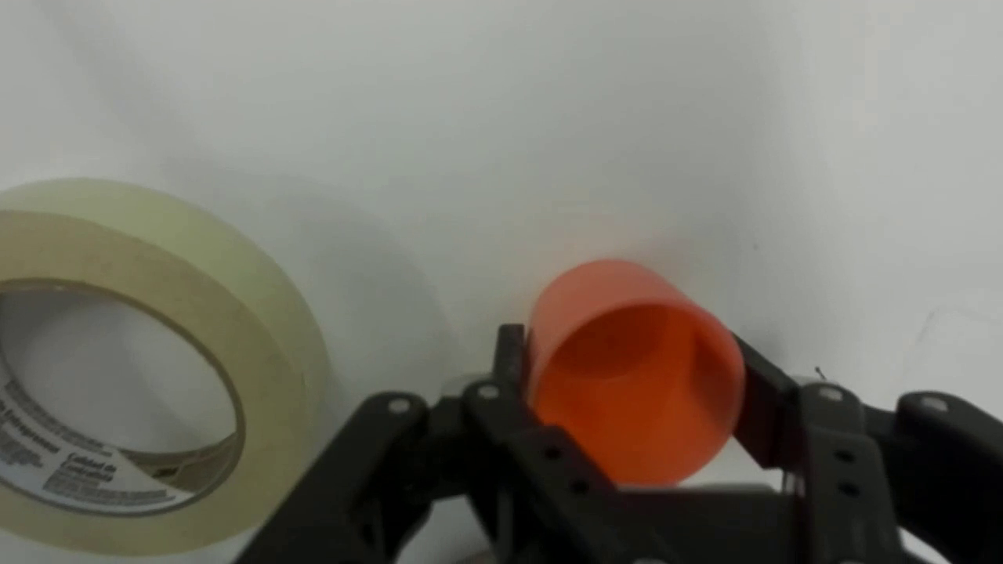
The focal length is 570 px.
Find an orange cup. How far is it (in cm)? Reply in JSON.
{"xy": [635, 382], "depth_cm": 17.8}
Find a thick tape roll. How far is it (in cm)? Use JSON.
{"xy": [103, 237], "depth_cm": 13.6}
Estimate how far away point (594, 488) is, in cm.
8.7
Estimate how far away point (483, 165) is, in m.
0.158
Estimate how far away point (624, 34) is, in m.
0.146
